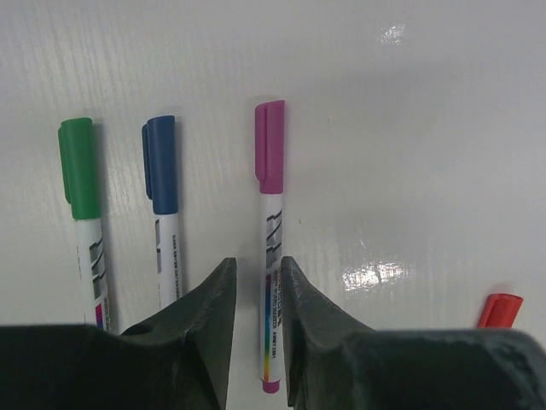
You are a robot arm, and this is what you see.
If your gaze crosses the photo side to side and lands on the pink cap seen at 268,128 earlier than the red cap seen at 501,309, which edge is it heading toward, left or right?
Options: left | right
right
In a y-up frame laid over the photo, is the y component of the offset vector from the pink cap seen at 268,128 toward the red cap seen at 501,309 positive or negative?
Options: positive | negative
negative
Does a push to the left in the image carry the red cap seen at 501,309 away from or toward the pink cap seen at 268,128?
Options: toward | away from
toward
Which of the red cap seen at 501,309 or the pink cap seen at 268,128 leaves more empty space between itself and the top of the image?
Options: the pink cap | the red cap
the red cap
